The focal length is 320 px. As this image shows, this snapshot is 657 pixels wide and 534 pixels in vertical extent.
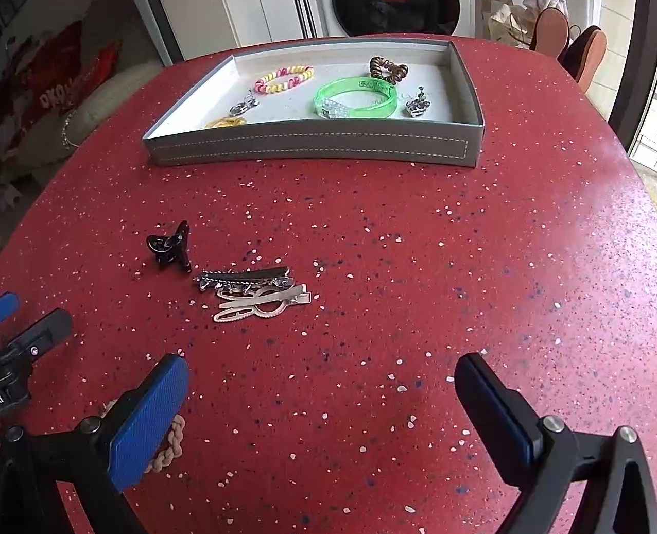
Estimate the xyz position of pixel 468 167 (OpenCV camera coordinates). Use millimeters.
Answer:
(102, -72, 205)

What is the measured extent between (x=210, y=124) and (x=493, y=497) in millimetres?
354

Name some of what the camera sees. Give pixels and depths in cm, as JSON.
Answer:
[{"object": "tray", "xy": [308, 147], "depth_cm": 22.4}]

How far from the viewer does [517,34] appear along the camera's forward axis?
647 mm

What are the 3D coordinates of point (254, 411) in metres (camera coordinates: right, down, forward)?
(-0.035, 0.070, 0.138)

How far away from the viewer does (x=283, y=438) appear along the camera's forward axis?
0.423 feet

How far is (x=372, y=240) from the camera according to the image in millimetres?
183

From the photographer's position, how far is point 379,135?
20.2cm

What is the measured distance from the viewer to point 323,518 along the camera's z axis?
0.106 metres

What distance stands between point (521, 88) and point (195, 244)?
0.370 meters

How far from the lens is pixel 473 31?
2.937 ft

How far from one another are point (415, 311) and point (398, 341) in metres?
0.018

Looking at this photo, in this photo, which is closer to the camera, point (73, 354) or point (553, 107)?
point (73, 354)

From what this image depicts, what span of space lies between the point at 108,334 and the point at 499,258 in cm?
25.3

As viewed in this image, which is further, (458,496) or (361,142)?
(361,142)

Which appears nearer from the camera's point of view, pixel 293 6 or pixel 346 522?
pixel 346 522

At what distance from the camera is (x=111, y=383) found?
0.506 feet

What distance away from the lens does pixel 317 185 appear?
0.217 meters
